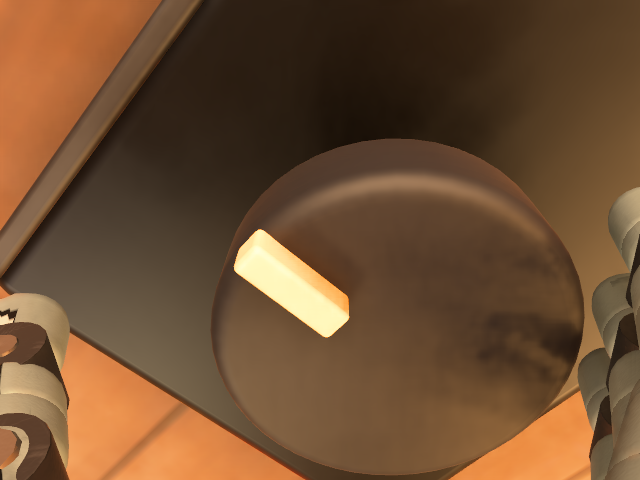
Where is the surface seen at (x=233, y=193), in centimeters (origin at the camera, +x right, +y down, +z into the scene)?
(-2.2, -1.2, 14.4)

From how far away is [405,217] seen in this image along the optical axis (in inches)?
3.48

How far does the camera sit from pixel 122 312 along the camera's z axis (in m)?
0.16

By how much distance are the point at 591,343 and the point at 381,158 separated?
0.353 ft

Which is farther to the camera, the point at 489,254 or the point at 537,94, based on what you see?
the point at 537,94

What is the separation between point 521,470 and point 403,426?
14.6 centimetres

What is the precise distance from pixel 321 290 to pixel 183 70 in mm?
69

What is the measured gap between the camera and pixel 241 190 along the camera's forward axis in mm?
143

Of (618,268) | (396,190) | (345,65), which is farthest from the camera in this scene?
(618,268)

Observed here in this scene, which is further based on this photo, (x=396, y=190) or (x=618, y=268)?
(x=618, y=268)

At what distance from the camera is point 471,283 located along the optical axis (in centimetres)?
9.4

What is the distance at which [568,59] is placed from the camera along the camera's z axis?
127 mm

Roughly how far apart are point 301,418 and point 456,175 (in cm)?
5.5

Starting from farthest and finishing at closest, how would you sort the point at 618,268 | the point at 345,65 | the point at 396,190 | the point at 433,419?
the point at 618,268 > the point at 345,65 > the point at 433,419 > the point at 396,190

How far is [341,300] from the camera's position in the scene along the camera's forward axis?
0.09 meters

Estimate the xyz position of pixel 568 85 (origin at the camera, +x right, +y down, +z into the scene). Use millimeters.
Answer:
(57, -36, 130)

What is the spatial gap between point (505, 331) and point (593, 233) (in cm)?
6.5

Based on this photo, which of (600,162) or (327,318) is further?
(600,162)

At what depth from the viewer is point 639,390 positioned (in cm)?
6.4

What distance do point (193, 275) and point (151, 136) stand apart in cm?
4.0

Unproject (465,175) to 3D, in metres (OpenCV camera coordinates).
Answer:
(0.023, -0.010, 0.089)

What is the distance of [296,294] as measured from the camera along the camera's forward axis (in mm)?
88

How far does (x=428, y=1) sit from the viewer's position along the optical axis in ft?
0.40
